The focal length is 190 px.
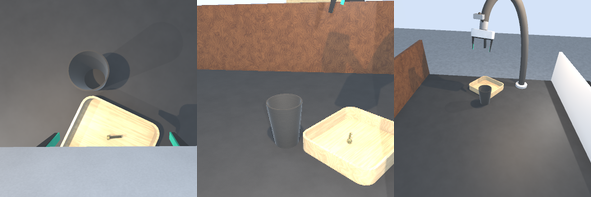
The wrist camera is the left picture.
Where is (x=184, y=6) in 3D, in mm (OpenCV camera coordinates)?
(238, -254, 488)

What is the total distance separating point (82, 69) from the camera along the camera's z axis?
463 mm

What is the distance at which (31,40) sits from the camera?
52.5 cm

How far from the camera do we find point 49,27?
52.2cm

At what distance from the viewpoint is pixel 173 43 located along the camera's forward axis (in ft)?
1.593

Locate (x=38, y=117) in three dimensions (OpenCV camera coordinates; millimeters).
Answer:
(-152, 49, 510)

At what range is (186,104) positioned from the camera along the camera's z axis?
0.472 metres

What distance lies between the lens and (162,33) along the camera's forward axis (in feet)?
1.609

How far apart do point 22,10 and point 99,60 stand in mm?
280

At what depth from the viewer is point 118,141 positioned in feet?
1.582

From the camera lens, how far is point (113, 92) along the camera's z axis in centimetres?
49.4

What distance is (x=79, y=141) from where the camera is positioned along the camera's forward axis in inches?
19.39

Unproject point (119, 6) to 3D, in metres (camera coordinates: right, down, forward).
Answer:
(0.057, -0.250, 0.507)
